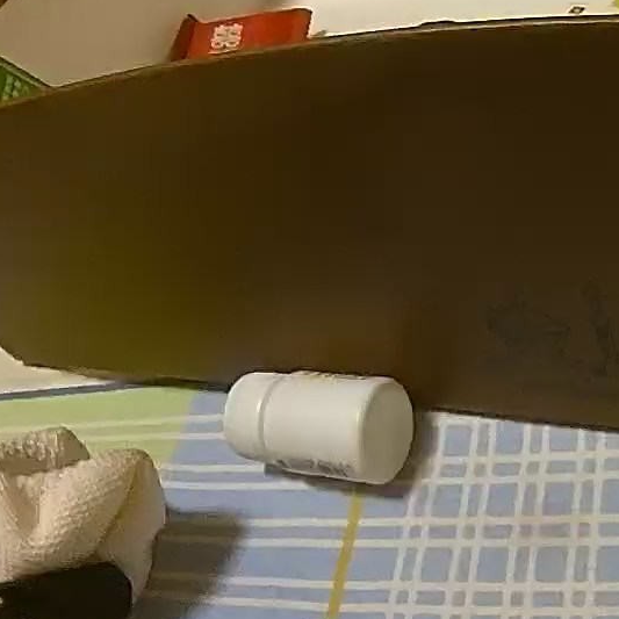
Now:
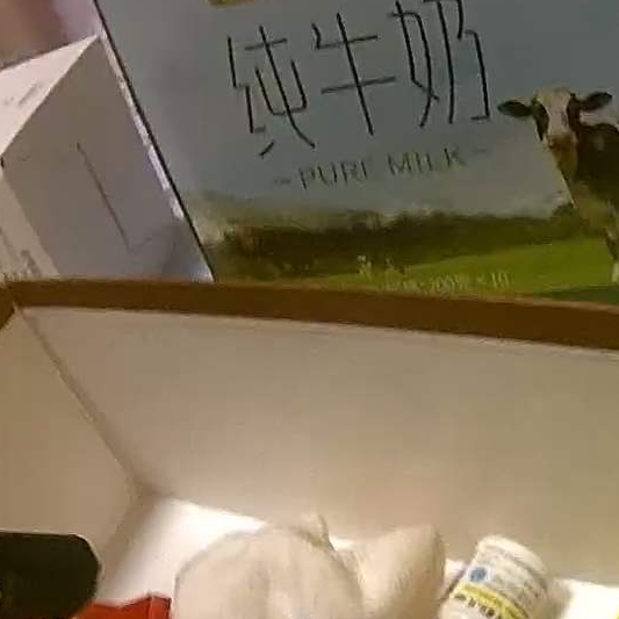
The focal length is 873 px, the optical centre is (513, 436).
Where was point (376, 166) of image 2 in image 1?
out of view
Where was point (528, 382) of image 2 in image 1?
out of view
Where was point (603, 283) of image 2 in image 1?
out of view
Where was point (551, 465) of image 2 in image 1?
out of view
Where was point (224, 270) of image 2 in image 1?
out of view
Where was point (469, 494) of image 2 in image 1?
out of view
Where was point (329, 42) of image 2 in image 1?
out of view
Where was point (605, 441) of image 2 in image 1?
out of view
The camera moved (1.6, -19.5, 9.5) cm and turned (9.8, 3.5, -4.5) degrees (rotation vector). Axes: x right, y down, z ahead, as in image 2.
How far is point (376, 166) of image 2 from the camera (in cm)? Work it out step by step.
In image 1: out of view, so can't triangulate
Estimated depth ≈ 30.6 cm
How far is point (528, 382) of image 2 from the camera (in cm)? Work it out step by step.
In image 1: out of view, so can't triangulate
Estimated depth ≈ 21.4 cm
